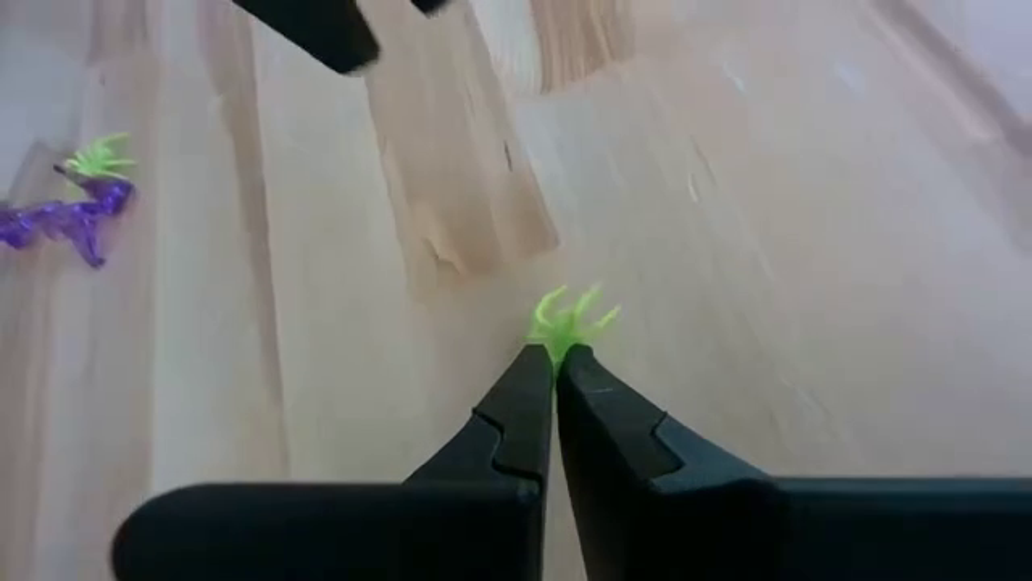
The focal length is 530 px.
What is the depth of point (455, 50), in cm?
17.3
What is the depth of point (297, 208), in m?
0.170
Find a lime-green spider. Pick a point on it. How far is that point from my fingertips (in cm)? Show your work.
Where the fingertips would meet: at (563, 377), depth: about 10.9 cm
Lime-green spider: at (557, 331), depth: about 12.9 cm
Ahead = object depth - fingertip depth = 12.9 - 10.9 = 2.0 cm
Right of the fingertips: about 0.0 cm
Down from the fingertips: about -0.8 cm
Distance = sqrt(ahead^2 + right^2 + down^2) = sqrt(2.0^2 + 0.0^2 + (-0.8)^2) = 2.2 cm
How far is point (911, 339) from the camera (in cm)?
10.6
